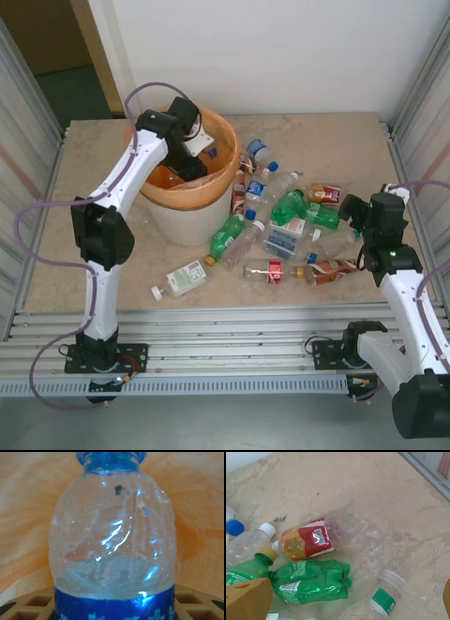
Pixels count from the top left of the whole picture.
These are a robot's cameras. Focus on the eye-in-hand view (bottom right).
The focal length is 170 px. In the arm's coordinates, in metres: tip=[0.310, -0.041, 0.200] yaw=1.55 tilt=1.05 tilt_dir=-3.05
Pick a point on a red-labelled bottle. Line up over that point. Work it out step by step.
Red-labelled bottle: pixel (311, 536)
Going straight down, the gripper lands at: (380, 614)
Error right in the picture ≈ -0.099 m
Error up in the picture ≈ 0.108 m
Picture right, in the arm's axes = (cos(yaw), sin(yaw)) = (cos(1.55), sin(1.55)) = (0.021, 1.000)
Picture up, in the arm's axes = (-sin(yaw), cos(yaw)) = (-1.000, 0.021)
Move = error right × picture right + error up × picture up = -0.099 × (0.021, 1.000) + 0.108 × (-1.000, 0.021) = (-0.110, -0.097) m
Target = tip + move = (0.310, -0.041) + (-0.110, -0.097) = (0.200, -0.138) m
Distance to move = √((-0.110)² + (-0.097)²) = 0.147 m
Lined up before the move (within 0.02 m)? 0.147 ≥ 0.02, so no
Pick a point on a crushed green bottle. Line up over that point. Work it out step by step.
Crushed green bottle: pixel (311, 580)
Going straight down, the gripper lands at: (380, 614)
Error right in the picture ≈ -0.097 m
Error up in the picture ≈ 0.045 m
Picture right, in the arm's axes = (cos(yaw), sin(yaw)) = (cos(1.55), sin(1.55)) = (0.021, 1.000)
Picture up, in the arm's axes = (-sin(yaw), cos(yaw)) = (-1.000, 0.021)
Move = error right × picture right + error up × picture up = -0.097 × (0.021, 1.000) + 0.045 × (-1.000, 0.021) = (-0.047, -0.096) m
Target = tip + move = (0.310, -0.041) + (-0.047, -0.096) = (0.263, -0.137) m
Distance to move = √((-0.047)² + (-0.096)²) = 0.107 m
Lined up before the move (within 0.02 m)? 0.107 ≥ 0.02, so no
